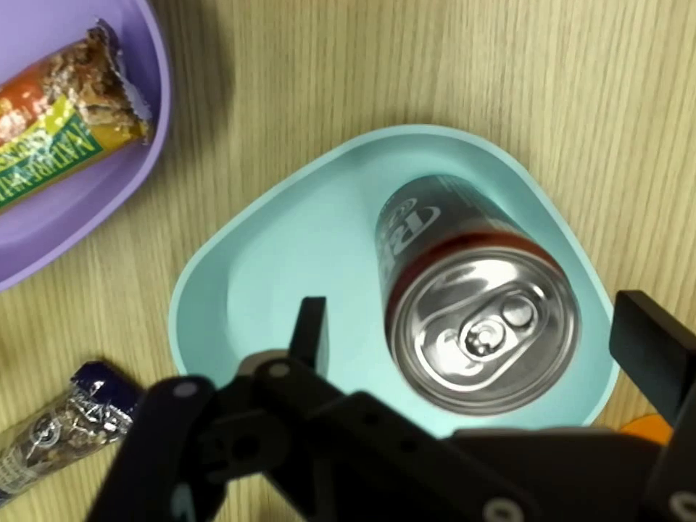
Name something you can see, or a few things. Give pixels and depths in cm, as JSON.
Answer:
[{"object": "turquoise plate", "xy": [293, 254], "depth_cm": 25.6}, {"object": "dark red Dr Pepper can", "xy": [438, 225], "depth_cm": 16.3}]

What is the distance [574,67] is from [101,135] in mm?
197

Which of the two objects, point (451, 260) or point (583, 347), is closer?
point (451, 260)

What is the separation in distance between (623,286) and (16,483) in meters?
0.332

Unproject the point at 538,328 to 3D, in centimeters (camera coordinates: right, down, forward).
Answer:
(5.4, 1.9, 14.8)

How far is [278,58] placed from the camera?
0.226m

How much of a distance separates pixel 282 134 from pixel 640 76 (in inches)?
6.20

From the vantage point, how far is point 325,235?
0.252 metres

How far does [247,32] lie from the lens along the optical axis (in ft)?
0.731

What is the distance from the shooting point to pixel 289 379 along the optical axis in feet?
0.358

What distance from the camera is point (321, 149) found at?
0.240 meters

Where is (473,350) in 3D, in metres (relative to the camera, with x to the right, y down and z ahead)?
(0.036, 0.026, 0.151)

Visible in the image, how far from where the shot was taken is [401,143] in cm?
22.1

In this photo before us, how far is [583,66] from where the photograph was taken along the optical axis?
0.221 meters

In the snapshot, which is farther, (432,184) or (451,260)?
(432,184)

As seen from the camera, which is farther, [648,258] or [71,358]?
[71,358]

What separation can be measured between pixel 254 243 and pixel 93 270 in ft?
0.274

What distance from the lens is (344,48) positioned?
223mm
